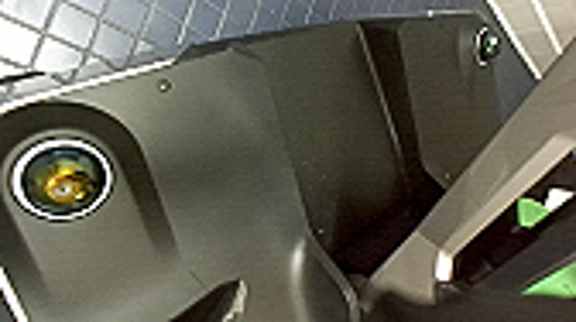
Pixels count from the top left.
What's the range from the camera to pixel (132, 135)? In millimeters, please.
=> 222 mm.
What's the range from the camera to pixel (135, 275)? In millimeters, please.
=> 228 mm.
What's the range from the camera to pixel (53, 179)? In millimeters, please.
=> 180 mm.
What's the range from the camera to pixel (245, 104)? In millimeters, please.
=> 268 mm.
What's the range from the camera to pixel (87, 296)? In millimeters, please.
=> 212 mm.
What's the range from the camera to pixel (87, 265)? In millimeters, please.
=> 210 mm.
